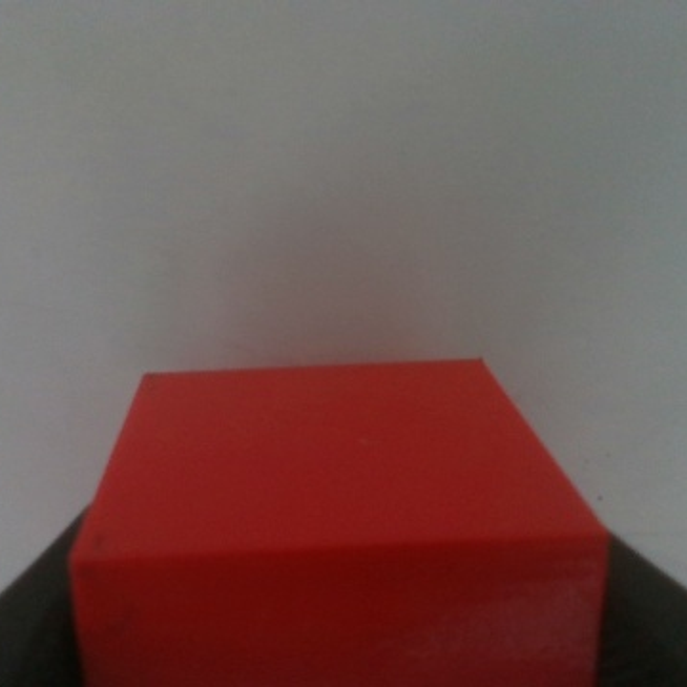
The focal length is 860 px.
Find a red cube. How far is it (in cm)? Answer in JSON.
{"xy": [342, 535], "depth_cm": 8.5}
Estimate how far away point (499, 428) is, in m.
0.112
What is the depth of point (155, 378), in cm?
13.0
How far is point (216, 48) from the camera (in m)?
0.127
